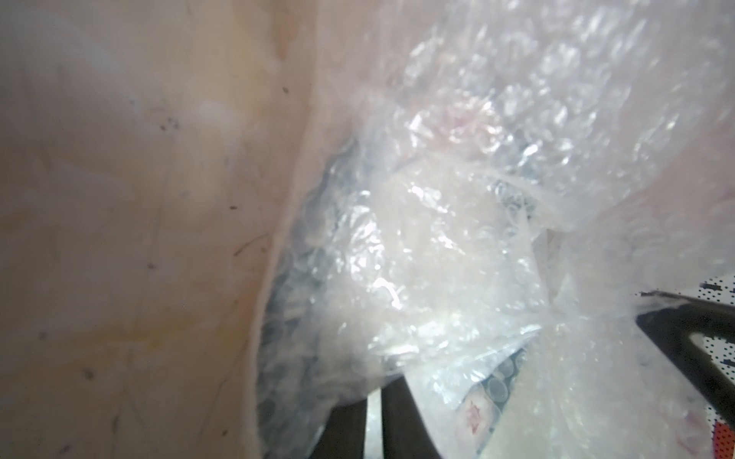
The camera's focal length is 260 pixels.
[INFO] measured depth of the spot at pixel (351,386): 7.9 centimetres
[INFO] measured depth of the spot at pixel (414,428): 6.3 centimetres
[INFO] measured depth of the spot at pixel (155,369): 6.3 centimetres
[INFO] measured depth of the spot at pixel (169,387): 6.5 centimetres
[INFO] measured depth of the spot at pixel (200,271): 6.8 centimetres
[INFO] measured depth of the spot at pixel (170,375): 6.5 centimetres
